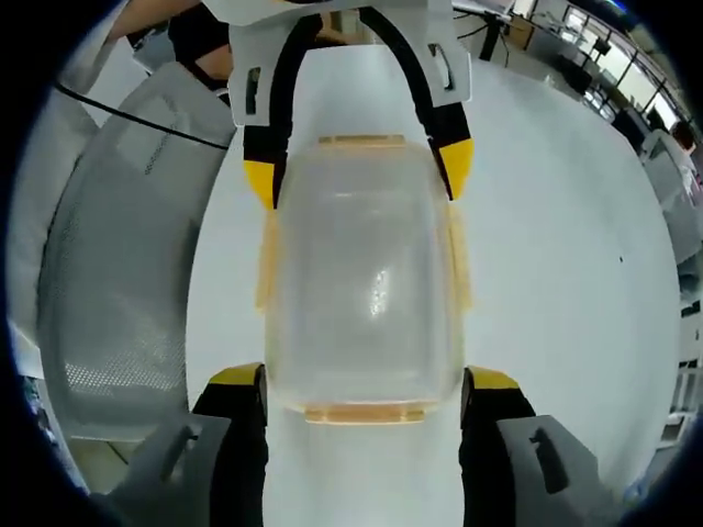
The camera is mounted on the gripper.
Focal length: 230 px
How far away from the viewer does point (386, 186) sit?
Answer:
0.179 m.
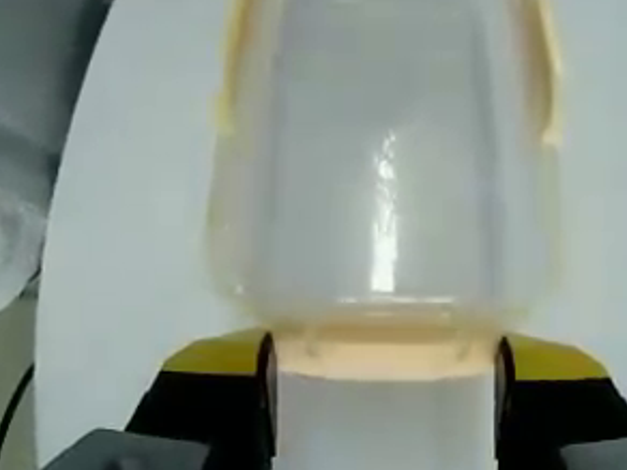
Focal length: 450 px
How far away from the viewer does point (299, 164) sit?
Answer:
0.204 m.
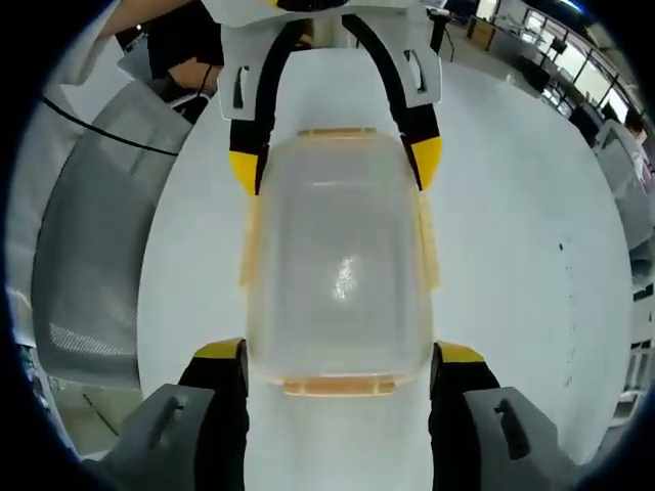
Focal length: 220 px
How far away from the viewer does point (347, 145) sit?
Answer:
0.177 m.
